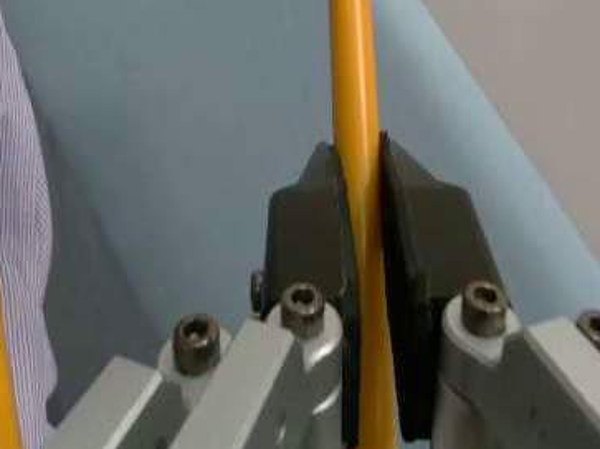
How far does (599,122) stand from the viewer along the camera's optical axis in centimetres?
55.0

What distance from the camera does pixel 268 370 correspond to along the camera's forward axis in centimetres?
7.4

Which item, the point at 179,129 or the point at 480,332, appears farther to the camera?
the point at 179,129

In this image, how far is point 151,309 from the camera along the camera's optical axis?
63.5 cm

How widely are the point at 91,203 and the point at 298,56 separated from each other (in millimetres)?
294

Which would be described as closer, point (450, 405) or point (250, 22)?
point (450, 405)

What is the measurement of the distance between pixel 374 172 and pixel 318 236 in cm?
3.1

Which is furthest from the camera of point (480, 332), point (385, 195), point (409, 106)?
point (409, 106)

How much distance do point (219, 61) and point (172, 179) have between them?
0.113m

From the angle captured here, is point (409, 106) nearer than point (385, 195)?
No

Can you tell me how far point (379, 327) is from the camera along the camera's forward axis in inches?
4.82

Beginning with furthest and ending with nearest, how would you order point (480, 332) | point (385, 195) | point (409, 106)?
point (409, 106), point (385, 195), point (480, 332)

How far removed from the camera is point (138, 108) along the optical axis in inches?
24.19

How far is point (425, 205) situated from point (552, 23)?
0.533 metres

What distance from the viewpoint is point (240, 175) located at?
576 millimetres

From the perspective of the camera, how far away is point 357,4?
0.134 m

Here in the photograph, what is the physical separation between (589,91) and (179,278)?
0.469 metres

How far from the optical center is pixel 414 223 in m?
0.104

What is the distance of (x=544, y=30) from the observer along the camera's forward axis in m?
0.558

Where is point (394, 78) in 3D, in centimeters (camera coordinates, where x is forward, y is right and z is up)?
(54.0, 9.6, 11.2)

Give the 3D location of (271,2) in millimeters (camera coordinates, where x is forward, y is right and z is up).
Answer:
(552, -29, 174)

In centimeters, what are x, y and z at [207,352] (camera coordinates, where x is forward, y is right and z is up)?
(8.9, -1.5, -1.6)

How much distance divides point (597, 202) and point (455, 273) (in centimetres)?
54.8
